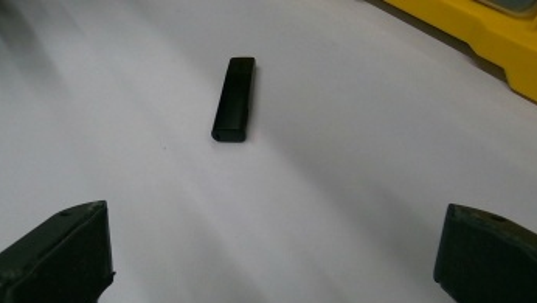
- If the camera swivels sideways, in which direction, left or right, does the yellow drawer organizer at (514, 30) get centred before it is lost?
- right
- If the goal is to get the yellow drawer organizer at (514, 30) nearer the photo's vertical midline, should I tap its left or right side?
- right
